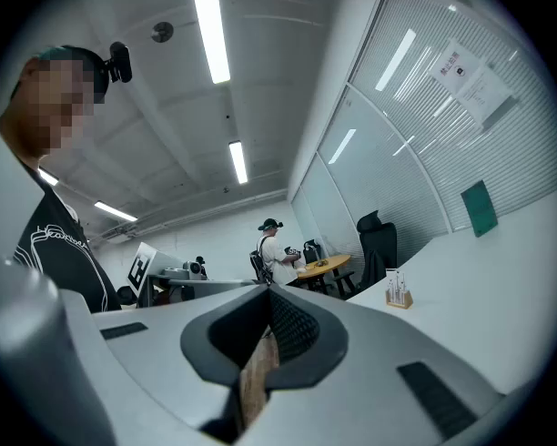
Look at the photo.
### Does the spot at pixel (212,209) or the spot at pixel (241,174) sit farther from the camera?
the spot at pixel (212,209)

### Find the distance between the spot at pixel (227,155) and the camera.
3.06 m

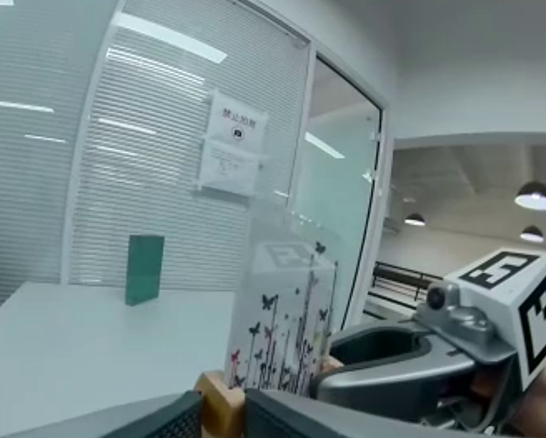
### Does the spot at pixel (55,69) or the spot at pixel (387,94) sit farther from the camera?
the spot at pixel (387,94)

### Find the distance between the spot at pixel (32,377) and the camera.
0.27 m

